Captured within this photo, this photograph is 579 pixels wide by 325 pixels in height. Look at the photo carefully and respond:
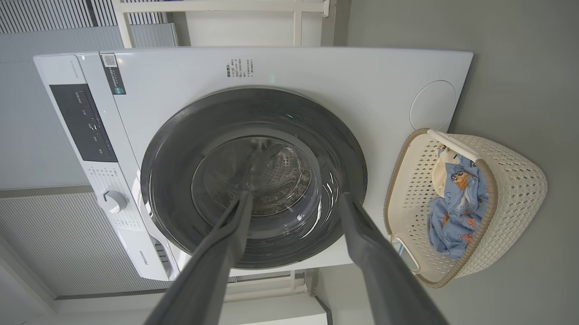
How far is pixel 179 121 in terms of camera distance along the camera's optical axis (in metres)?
0.369

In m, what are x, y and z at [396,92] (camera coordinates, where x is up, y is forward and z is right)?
(0.139, 0.443, 0.217)

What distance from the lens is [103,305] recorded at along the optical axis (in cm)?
175.2

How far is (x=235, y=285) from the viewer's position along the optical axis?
5.990ft

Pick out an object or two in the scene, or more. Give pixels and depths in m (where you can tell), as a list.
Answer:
- door (181, 149): 0.407 m
- white rack (217, 6)

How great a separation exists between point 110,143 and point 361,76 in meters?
0.492

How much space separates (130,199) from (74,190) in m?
1.274

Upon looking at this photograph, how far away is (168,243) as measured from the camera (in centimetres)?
54.7

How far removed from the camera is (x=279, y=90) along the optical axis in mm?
370

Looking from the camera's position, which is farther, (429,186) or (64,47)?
(64,47)

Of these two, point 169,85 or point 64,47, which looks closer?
point 169,85

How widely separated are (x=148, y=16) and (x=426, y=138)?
1.297m

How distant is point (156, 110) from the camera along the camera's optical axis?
399mm

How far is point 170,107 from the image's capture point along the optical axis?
15.74 inches

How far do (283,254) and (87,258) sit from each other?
182.9 centimetres

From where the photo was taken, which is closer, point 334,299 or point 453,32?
point 453,32

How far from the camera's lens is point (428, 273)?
1.486ft

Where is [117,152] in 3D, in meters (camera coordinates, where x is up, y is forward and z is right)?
(0.019, 0.427, -0.328)
